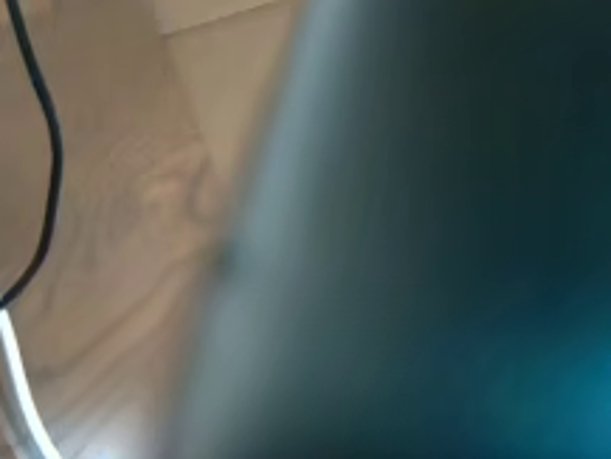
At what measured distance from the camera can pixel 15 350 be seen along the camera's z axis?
56.8 cm

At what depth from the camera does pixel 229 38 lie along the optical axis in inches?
35.35

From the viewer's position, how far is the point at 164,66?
0.896 meters

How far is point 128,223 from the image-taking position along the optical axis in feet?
2.469

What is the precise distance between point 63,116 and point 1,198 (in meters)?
0.112

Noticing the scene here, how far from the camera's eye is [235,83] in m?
0.913

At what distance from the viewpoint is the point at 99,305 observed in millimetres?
688

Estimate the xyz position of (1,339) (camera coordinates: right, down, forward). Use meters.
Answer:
(-0.178, 0.065, 0.573)

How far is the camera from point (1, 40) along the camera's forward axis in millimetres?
651

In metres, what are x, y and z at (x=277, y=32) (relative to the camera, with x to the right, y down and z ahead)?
(-0.023, -0.188, 0.887)

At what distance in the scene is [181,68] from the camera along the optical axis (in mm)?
923

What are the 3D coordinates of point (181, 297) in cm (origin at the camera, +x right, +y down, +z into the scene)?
(-10.3, 5.8, 81.2)

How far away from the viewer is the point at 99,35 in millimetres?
789
